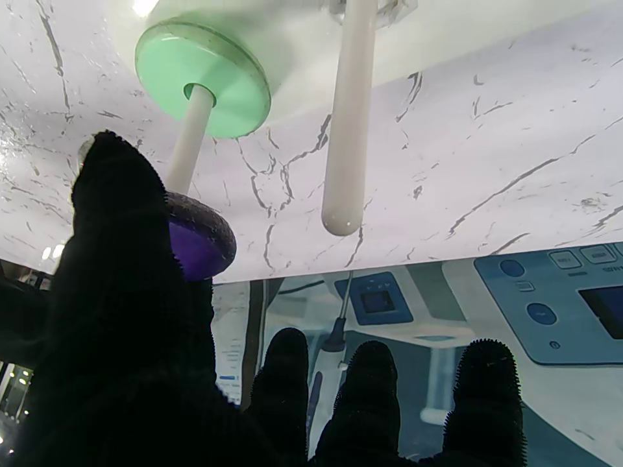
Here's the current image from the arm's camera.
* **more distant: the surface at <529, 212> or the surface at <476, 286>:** The surface at <476, 286>
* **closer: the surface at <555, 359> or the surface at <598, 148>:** The surface at <598, 148>
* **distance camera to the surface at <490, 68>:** 15.7 cm
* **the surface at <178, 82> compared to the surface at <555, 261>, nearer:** The surface at <178, 82>
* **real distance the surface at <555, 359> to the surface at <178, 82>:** 46.8 cm
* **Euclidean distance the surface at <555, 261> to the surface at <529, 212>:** 27.7 cm
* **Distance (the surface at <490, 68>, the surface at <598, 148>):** 8.0 cm
